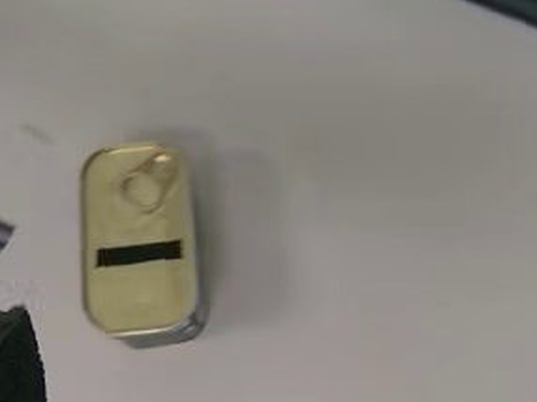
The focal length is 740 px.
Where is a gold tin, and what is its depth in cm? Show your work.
Position in the image: (143, 290)
Endpoints: (83, 251), (195, 239)
Size in the image = √((195 - 83)² + (251 - 239)²) = 113 px
Actual size ≈ 5.5 cm
Distance = focal length × actual size / size in the image = 740 × 5.5 / 113 = 36.0 cm
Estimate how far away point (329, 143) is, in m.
0.434
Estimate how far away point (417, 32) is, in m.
0.455
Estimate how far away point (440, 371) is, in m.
0.400
